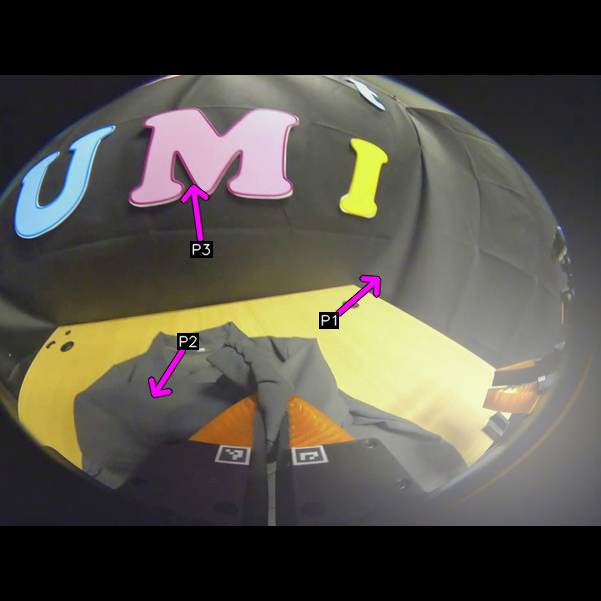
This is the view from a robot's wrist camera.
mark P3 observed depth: 12.3 in
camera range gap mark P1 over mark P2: 20.8 in
